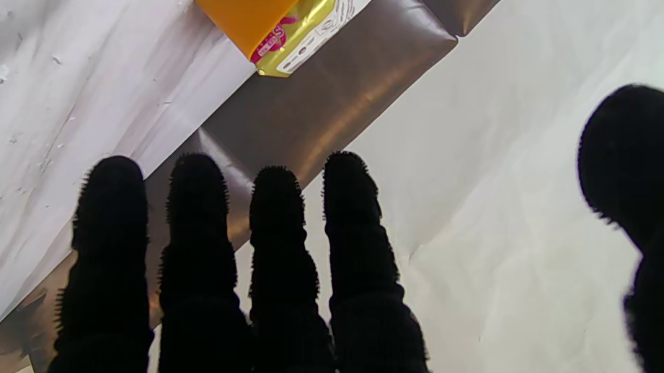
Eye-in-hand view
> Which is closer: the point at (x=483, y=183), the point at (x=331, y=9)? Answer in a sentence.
Depth-wise, of the point at (x=483, y=183) and the point at (x=331, y=9), the nearer is the point at (x=331, y=9).
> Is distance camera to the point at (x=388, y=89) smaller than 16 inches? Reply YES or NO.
NO
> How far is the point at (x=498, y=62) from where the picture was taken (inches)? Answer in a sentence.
The point at (x=498, y=62) is at a depth of 25.7 inches.
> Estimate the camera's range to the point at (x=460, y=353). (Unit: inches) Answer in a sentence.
The point at (x=460, y=353) has a depth from the camera of 24.7 inches.
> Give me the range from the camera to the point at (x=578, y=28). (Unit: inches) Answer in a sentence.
From the viewpoint of this photo, the point at (x=578, y=28) is 26.5 inches away.
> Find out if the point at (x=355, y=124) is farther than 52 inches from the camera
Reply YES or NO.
NO
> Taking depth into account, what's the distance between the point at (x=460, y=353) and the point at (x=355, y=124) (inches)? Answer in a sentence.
A string stretched from the point at (x=460, y=353) to the point at (x=355, y=124) would measure 14.8 inches.
